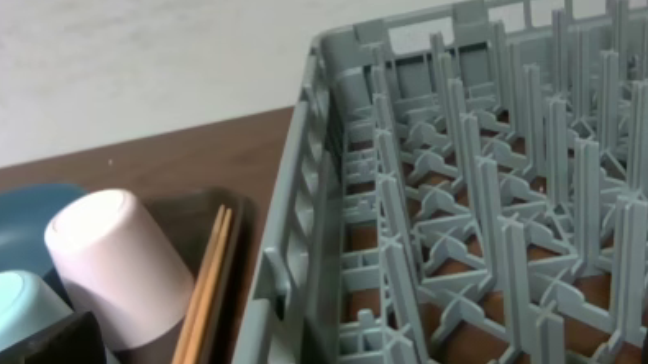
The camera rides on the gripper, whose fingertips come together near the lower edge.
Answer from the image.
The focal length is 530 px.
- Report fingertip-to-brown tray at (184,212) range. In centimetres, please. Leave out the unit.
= 40
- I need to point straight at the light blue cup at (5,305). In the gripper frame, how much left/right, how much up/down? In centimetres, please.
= 18 to the left / 10 down
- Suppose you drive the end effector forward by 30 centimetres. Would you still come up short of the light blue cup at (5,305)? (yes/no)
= No.
